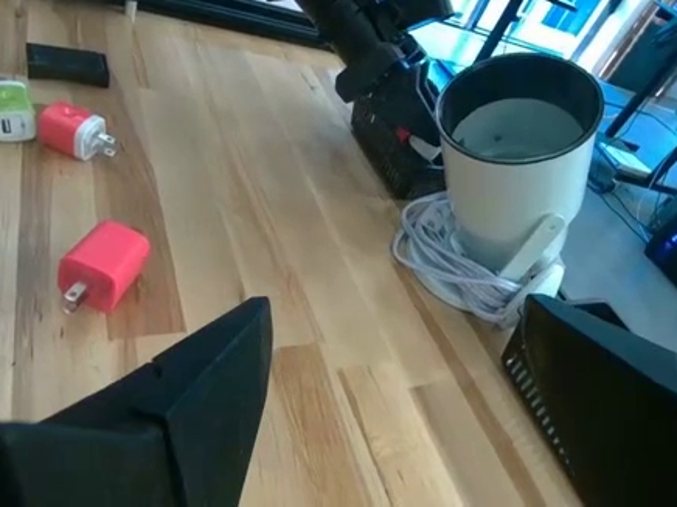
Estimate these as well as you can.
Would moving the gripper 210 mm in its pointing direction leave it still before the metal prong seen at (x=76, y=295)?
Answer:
No
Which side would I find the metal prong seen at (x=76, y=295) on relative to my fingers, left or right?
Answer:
Left
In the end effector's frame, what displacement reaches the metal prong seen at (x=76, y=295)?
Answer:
164 mm left, then 73 mm down, then 143 mm forward
